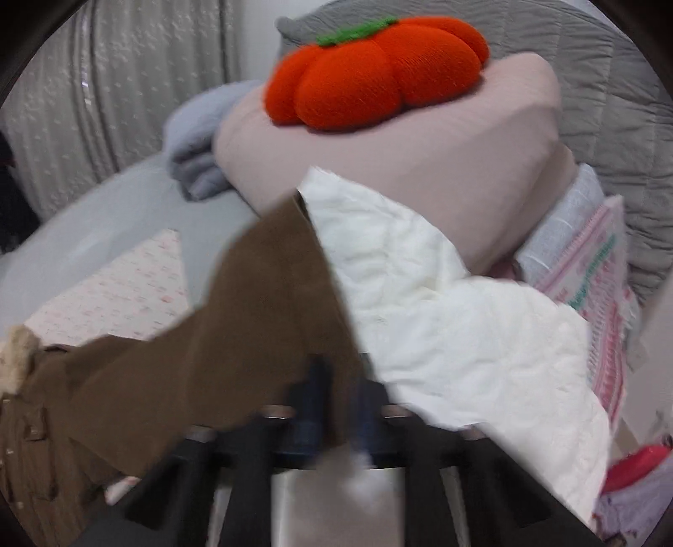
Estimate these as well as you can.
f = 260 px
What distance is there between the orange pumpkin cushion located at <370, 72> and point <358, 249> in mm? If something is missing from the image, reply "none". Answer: Approx. 234 millimetres
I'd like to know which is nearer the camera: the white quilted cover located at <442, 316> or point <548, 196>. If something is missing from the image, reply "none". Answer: The white quilted cover located at <442, 316>
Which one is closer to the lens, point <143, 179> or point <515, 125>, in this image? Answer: Point <515, 125>
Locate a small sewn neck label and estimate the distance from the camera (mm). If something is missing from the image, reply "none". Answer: none
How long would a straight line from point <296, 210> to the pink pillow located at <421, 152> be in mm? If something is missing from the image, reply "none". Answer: Approx. 139 millimetres
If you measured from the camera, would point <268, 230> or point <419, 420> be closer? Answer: Point <419, 420>
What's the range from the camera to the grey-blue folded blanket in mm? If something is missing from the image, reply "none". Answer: Approx. 465 millimetres
